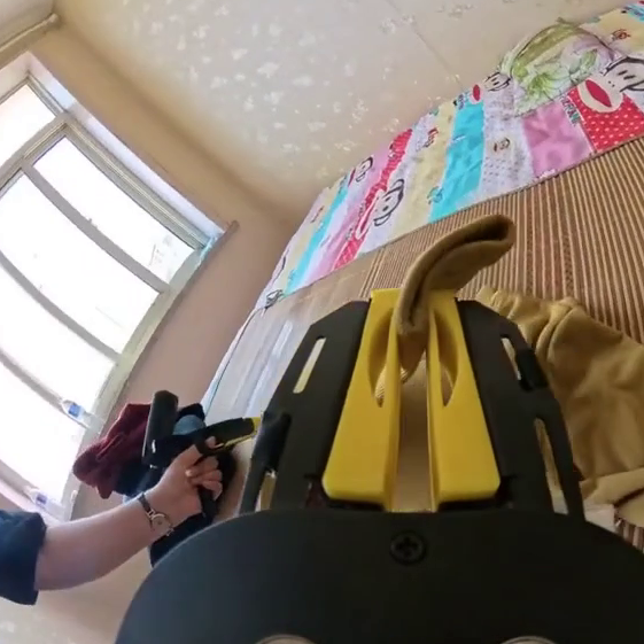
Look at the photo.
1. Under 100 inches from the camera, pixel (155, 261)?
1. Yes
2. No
1. Yes
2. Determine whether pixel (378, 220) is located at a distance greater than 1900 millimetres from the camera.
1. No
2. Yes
1. No
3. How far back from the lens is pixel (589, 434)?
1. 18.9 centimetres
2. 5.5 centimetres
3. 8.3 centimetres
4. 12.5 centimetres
1. 18.9 centimetres
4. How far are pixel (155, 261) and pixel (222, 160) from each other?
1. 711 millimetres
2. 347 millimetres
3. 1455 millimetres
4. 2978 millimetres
1. 711 millimetres
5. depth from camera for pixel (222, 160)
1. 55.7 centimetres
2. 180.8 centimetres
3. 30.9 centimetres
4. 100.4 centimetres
2. 180.8 centimetres
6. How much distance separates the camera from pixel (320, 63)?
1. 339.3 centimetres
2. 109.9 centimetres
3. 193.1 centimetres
2. 109.9 centimetres
